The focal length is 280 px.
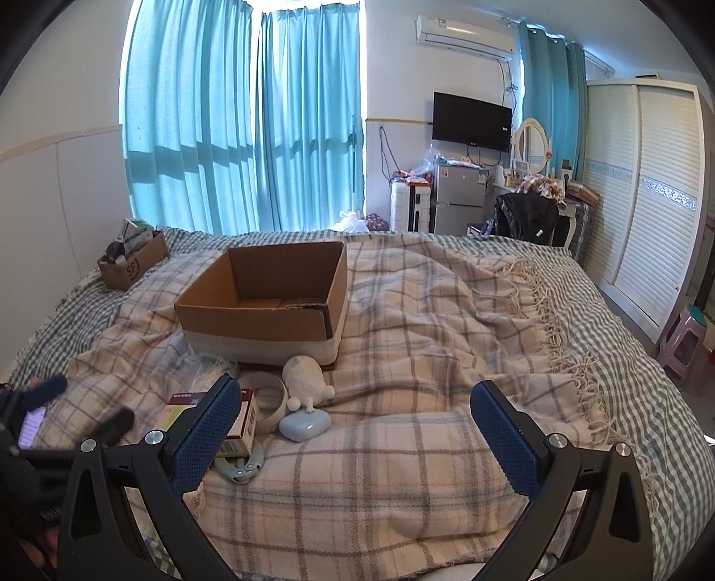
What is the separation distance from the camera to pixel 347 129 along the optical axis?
82.70 inches

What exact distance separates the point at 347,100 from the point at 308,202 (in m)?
1.026

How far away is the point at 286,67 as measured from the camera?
5.673ft

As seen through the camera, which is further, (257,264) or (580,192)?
(580,192)

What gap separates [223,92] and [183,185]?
81.3 centimetres

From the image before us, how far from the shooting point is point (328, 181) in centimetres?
233.7

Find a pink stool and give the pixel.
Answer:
[686, 340]

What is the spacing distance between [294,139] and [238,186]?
2.429ft

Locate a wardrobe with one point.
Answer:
(644, 201)

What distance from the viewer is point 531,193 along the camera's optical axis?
1.241 meters

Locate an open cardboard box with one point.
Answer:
(264,304)

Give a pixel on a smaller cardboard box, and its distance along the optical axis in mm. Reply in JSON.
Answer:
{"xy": [132, 262], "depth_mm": 579}

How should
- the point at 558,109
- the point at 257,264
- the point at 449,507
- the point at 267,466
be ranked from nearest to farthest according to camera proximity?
the point at 449,507 < the point at 267,466 < the point at 257,264 < the point at 558,109

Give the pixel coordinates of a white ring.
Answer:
(271,402)

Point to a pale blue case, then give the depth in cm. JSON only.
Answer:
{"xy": [304, 425], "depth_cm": 25.5}

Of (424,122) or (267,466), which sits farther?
(424,122)

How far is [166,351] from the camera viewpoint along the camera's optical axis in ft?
1.215

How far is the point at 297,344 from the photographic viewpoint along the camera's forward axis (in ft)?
1.066

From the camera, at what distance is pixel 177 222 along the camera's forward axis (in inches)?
45.19

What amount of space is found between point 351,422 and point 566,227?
2.551m

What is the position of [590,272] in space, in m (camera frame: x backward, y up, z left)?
(-1.943, 0.265, -2.239)

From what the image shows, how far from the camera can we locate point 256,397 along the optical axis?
320 millimetres

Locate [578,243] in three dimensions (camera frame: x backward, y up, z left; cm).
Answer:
(-191.7, 52.6, -205.6)
